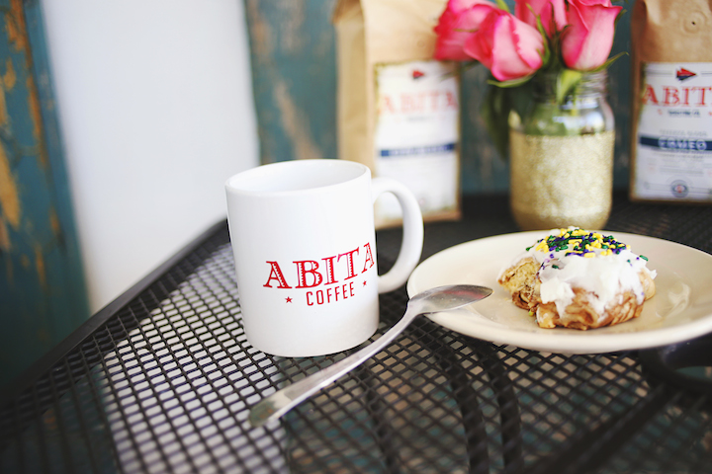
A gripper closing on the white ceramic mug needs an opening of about 10cm.
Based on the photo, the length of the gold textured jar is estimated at 11cm.
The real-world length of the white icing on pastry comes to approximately 7cm.
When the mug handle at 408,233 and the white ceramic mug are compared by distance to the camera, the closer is the white ceramic mug.
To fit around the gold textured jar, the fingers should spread 7cm.
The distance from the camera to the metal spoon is 38cm.
